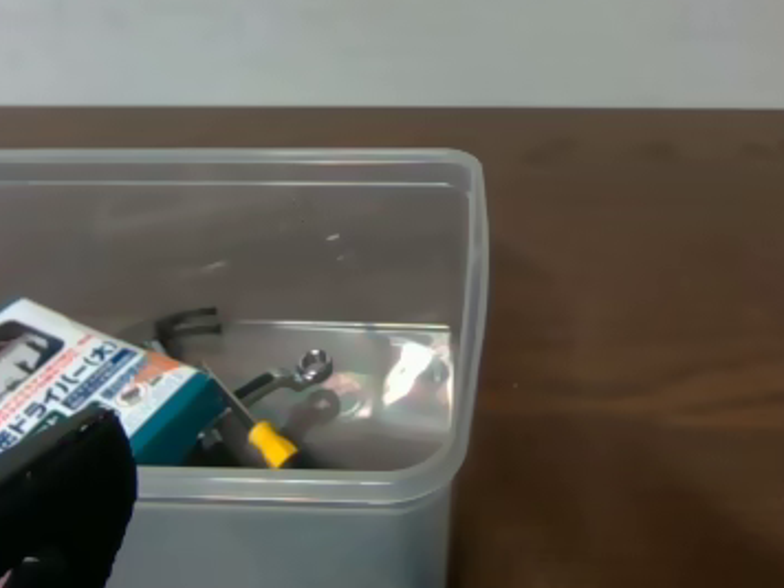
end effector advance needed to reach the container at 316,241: 0.25 meters
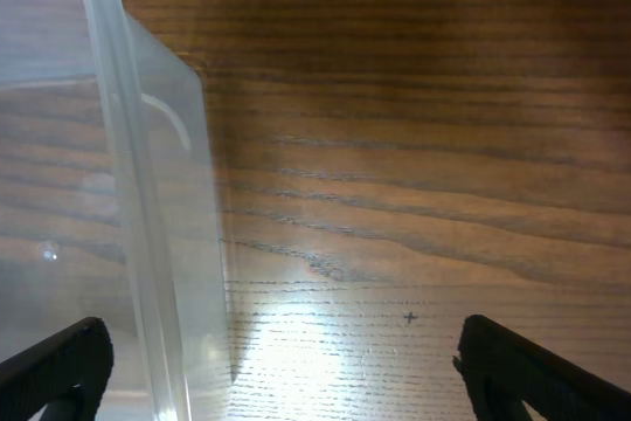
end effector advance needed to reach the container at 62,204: 0.10 meters
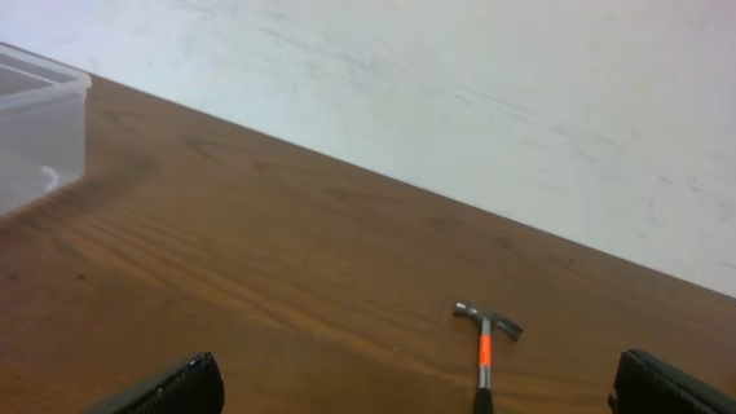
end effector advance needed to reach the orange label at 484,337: 0.23 meters
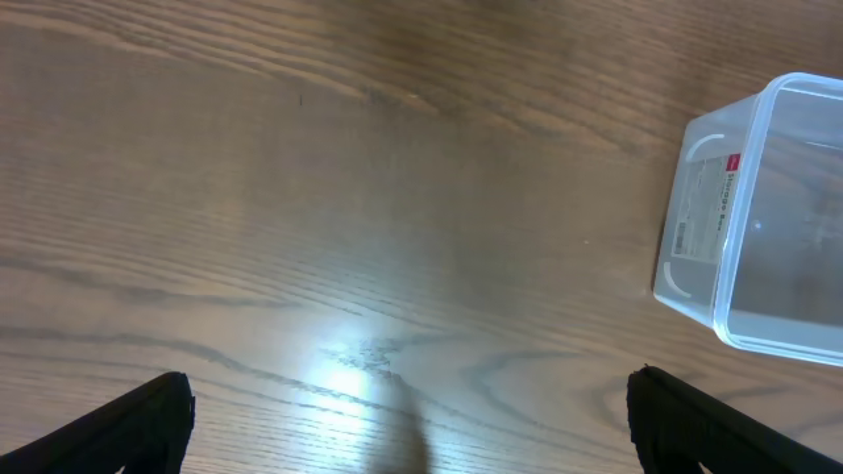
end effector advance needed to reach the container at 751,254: 0.27 meters
